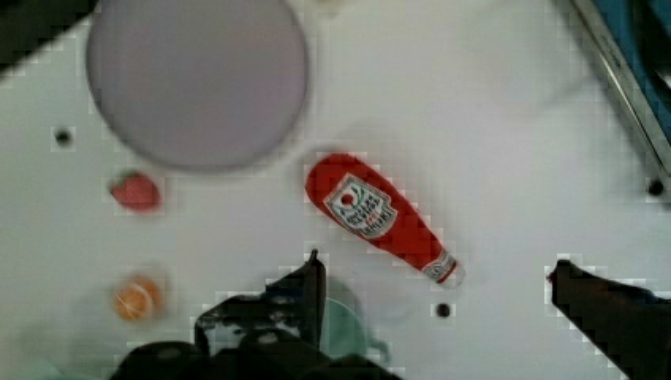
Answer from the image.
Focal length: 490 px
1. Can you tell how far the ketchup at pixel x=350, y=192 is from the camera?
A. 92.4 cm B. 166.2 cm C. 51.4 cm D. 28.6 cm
C
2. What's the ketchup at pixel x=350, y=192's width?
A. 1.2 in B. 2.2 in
B
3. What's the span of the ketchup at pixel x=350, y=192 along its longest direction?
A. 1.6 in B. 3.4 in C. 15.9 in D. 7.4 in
D
